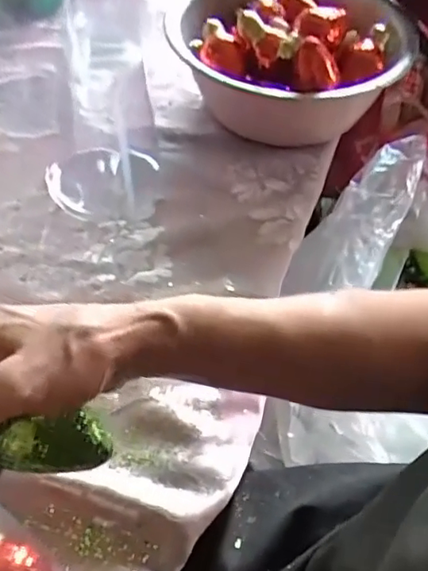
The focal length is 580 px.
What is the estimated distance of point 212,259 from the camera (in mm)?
596

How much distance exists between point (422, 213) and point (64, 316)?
680mm

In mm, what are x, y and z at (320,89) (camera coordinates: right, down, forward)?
(114, -205, 636)

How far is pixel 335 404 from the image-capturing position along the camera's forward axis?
13.66 inches

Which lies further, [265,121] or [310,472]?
[265,121]

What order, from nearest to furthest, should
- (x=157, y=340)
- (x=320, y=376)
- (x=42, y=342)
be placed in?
(x=42, y=342), (x=157, y=340), (x=320, y=376)

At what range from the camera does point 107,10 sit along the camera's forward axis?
2.888 feet

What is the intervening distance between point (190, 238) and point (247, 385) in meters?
0.316

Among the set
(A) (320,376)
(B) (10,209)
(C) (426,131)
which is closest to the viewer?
(A) (320,376)

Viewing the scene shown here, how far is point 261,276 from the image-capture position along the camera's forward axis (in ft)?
1.930

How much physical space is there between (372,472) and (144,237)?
13.27 inches

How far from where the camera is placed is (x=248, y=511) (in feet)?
1.414

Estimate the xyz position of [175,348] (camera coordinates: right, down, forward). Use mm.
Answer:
(-19, 32, 288)

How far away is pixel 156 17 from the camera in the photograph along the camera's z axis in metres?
0.842

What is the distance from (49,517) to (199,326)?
23.4 centimetres

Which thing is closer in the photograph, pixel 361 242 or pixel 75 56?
pixel 361 242

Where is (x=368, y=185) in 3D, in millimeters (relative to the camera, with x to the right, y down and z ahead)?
(201, -126, 756)

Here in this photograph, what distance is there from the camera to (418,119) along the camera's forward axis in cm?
85.6

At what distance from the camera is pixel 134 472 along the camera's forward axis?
44.5 cm

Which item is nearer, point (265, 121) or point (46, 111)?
point (265, 121)

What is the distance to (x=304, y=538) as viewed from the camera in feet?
1.266

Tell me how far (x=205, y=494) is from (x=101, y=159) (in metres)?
0.439

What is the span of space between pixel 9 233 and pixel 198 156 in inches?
9.14
